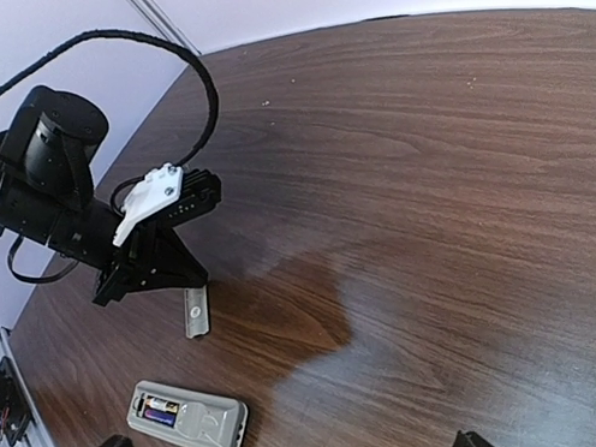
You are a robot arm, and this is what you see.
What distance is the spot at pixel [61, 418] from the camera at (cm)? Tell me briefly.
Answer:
From the viewpoint of this photo, the spot at pixel [61, 418] is 40.8 centimeters away.
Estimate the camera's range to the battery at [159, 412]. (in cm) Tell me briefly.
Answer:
Seen from the camera, the battery at [159, 412] lies at a depth of 31.2 centimeters.
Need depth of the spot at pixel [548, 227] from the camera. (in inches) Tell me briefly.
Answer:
In camera coordinates, the spot at pixel [548, 227] has a depth of 9.9 inches.
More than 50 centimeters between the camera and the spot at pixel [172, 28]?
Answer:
Yep.
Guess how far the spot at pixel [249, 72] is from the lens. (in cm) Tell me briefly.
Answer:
The range from the camera to the spot at pixel [249, 72] is 63.2 centimeters.
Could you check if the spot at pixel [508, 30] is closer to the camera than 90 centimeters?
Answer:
Yep.
